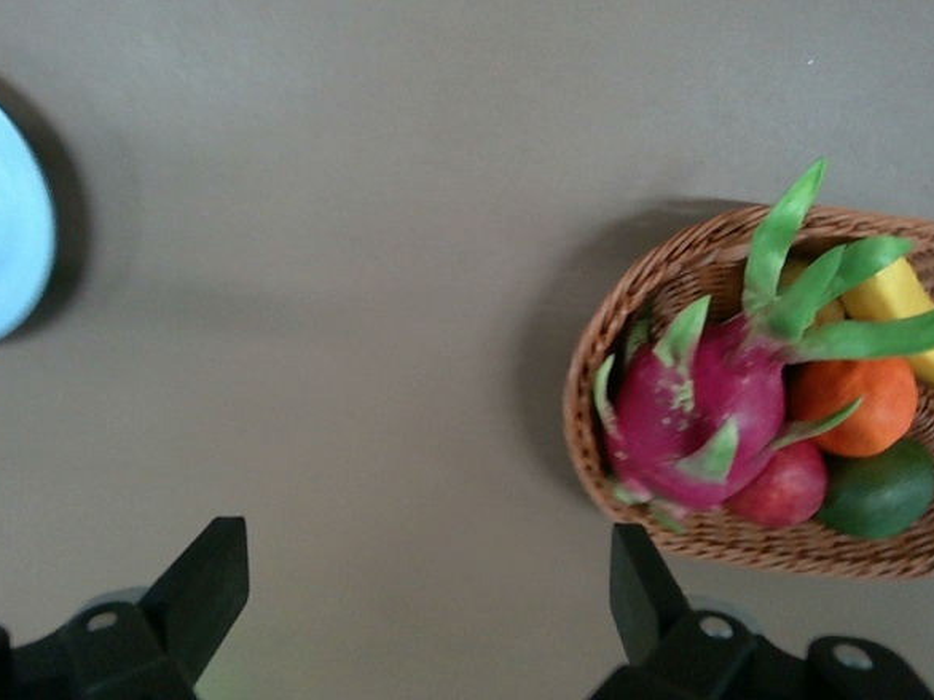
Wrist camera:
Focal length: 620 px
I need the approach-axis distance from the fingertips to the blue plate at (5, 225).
approximately 25.3 centimetres
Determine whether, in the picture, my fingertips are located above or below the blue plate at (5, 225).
below
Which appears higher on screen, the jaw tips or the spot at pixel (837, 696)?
the jaw tips
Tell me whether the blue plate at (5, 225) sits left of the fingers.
yes
